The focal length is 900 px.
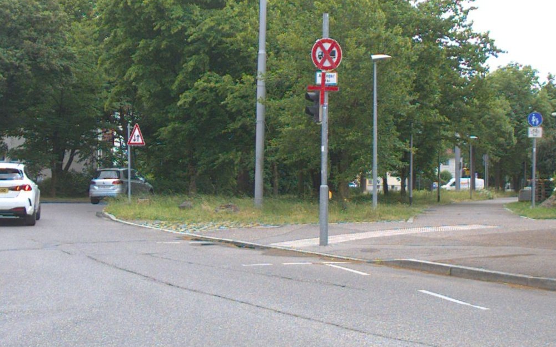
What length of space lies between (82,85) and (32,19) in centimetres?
648

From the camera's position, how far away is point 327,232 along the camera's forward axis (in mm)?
18864

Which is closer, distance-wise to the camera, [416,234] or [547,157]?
[416,234]

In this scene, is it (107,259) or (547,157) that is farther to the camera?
(547,157)

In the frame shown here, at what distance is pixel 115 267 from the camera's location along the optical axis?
43.3ft

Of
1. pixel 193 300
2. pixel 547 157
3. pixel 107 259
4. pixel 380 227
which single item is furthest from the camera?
pixel 547 157

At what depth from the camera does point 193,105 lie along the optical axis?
31.8 metres

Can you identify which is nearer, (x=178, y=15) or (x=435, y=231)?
(x=435, y=231)

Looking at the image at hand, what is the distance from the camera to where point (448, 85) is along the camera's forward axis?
142 ft

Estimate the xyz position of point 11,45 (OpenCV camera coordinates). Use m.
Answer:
(-12.35, -5.65, 41.12)

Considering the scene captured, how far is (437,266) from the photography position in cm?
1369

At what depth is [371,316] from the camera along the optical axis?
9.30m

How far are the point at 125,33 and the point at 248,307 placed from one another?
78.9 ft

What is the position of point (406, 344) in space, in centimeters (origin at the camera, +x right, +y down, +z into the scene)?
(109, 140, 772)

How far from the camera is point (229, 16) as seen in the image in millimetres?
29448

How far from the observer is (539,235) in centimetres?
1752

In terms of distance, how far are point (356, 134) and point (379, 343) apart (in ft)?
57.4

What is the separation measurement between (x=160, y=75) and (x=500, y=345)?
83.2 feet

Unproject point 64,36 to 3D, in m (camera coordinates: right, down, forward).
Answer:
(-10.13, -6.20, 42.28)

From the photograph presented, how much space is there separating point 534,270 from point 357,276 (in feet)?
8.05

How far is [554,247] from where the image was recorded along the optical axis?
15.3 m

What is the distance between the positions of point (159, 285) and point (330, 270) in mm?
3123

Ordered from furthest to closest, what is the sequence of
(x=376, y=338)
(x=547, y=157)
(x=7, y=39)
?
(x=7, y=39), (x=547, y=157), (x=376, y=338)
